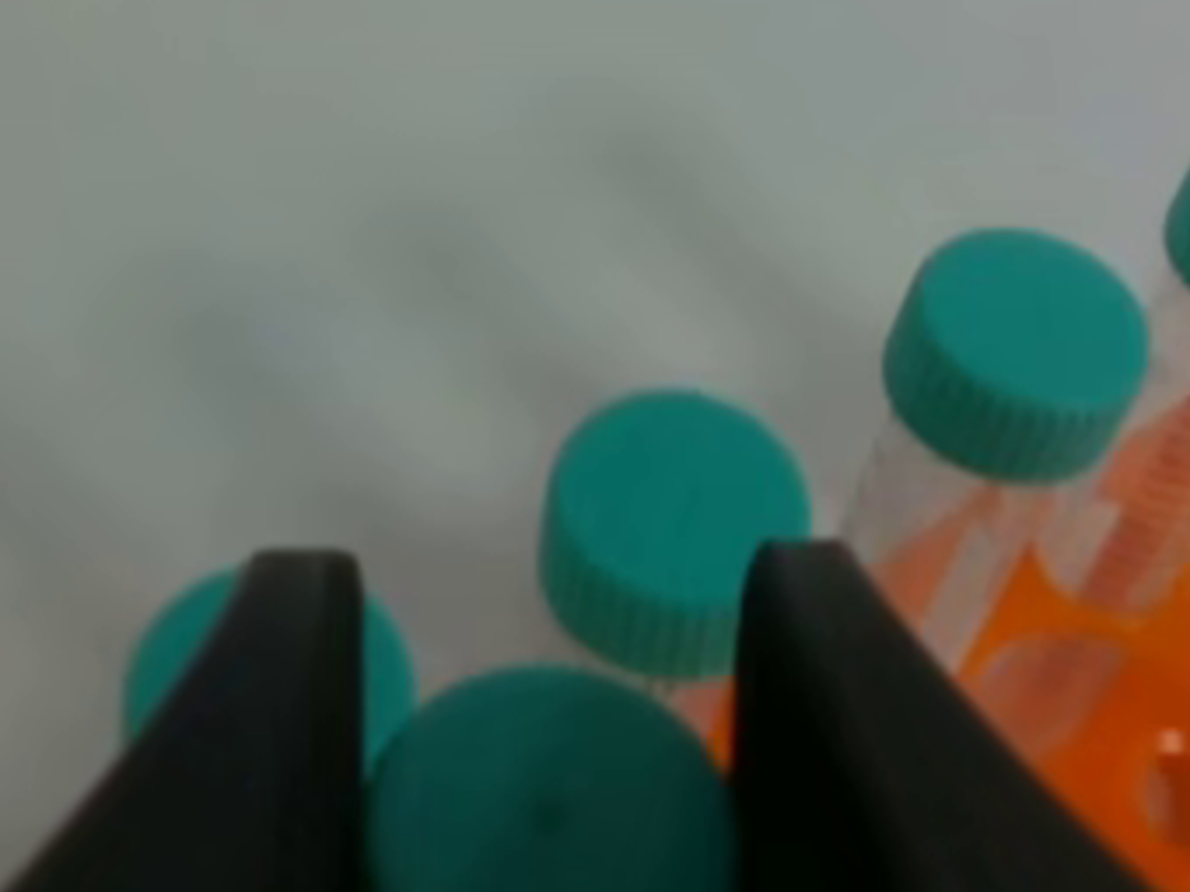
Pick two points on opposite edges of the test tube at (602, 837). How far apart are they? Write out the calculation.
True size ≈ 1.9 cm
Edges: (365, 837), (733, 837)
Size in the image = 733 − 365 = 368 px
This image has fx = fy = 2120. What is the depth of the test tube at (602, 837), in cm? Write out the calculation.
Depth = focal length × true size ÷ size in the image = 2120 × 1.9 ÷ 368 = 10.9 cm
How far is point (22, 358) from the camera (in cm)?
31.9
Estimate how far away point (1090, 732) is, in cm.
26.7
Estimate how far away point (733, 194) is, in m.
0.36
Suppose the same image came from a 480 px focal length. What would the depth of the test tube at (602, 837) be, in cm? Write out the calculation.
Depth = focal length × true size ÷ size in the image = 480 × 1.9 ÷ 368 = 2.5 cm
